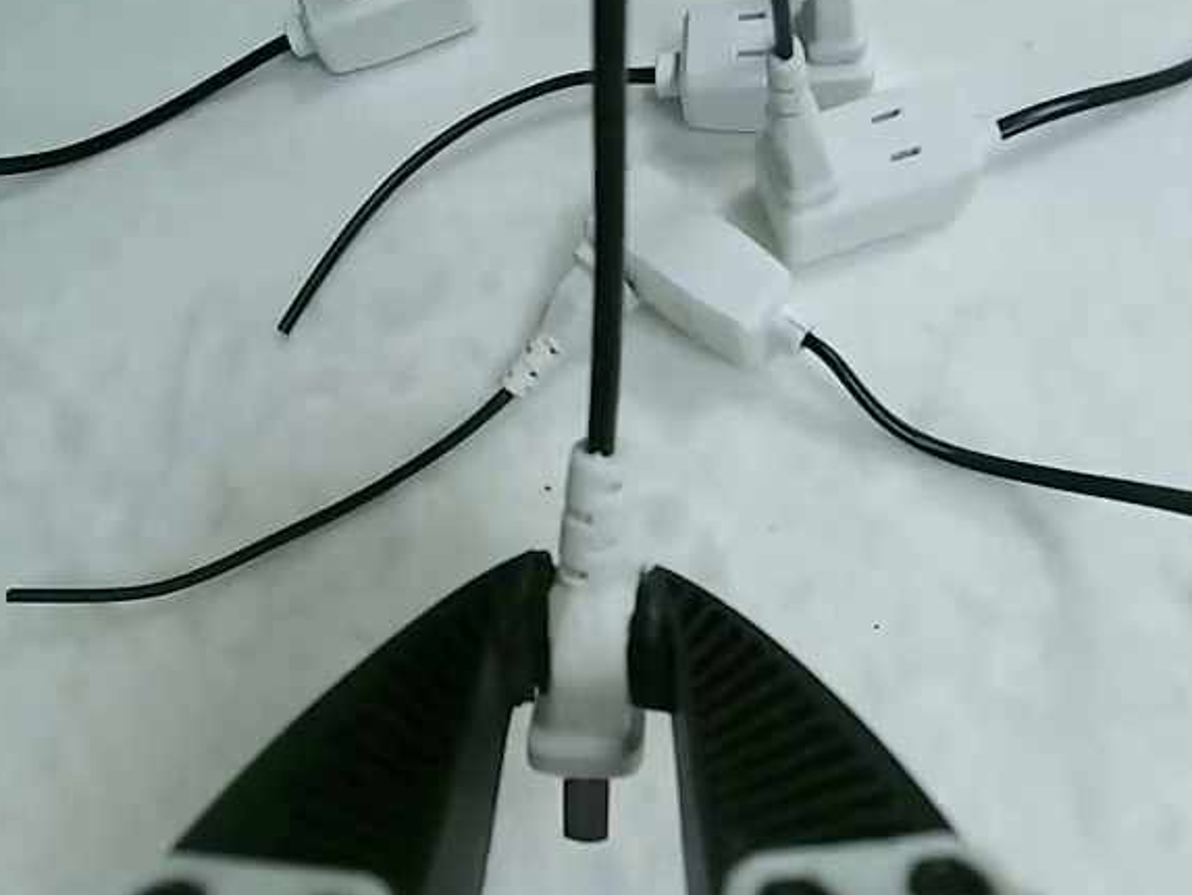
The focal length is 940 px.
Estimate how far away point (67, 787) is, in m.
0.22
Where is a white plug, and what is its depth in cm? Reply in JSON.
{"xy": [712, 73], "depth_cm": 23.9}
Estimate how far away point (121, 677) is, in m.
0.23
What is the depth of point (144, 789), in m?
0.22
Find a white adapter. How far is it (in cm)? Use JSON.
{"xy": [356, 17], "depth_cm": 26.5}
